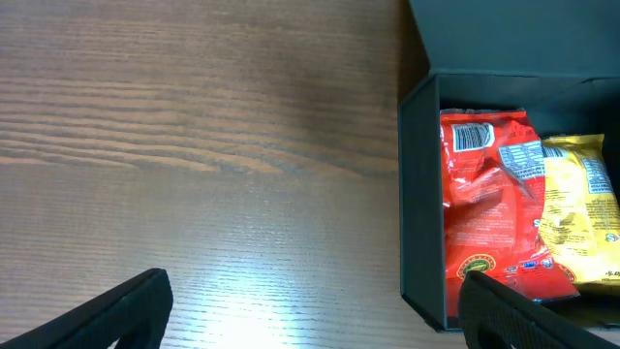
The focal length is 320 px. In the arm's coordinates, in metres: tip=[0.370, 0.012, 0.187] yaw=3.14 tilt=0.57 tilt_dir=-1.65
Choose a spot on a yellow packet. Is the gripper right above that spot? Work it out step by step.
Yellow packet: pixel (579, 219)
Going straight down, the gripper lands at: (300, 236)
Error right in the picture ~ 0.226 m
Error up in the picture ~ 0.017 m
Picture right, in the arm's axes = (cos(yaw), sin(yaw)) = (cos(3.14), sin(3.14)) = (-1.000, 0.002)
Picture up, in the arm's axes = (-sin(yaw), cos(yaw)) = (-0.002, -1.000)
Move = error right * picture right + error up * picture up = 0.226 * (-1.000, 0.002) + 0.017 * (-0.002, -1.000) = (-0.226, -0.017) m
Goal = tip + move = (0.370, 0.012) + (-0.226, -0.017) = (0.144, -0.005) m
Length of the move = sqrt((-0.226)**2 + (-0.017)**2) = 0.227 m
Lined up (within 0.02 m)? 0.227 >= 0.02, so no
